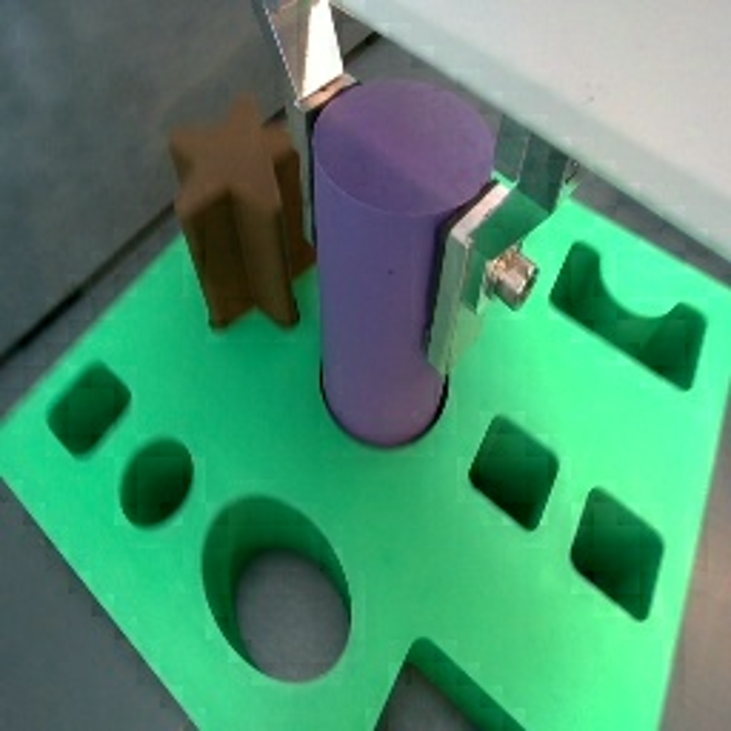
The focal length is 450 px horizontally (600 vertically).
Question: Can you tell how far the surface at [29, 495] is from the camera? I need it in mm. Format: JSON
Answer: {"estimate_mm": 160}

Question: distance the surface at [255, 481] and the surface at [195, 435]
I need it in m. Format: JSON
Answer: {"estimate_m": 0.028}

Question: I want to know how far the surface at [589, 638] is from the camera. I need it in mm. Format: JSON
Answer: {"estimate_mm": 141}

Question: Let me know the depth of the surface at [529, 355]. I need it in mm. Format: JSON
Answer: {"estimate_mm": 186}

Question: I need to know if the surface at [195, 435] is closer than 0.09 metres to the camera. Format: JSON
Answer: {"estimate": false}

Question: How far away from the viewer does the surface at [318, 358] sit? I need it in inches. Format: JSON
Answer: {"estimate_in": 7.3}

